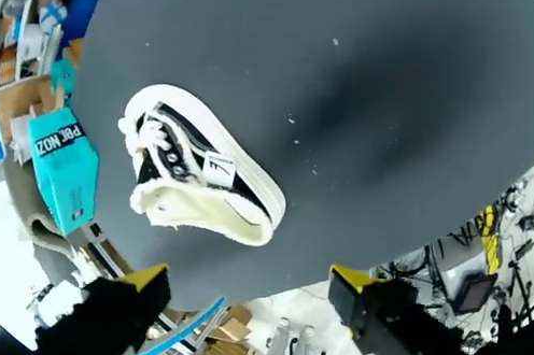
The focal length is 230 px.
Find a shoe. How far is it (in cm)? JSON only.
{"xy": [196, 178], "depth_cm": 21.9}
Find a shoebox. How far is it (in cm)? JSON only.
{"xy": [65, 158], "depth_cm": 40.8}
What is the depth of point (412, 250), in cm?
21.5
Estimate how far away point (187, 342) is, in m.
1.155
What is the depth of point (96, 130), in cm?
43.6
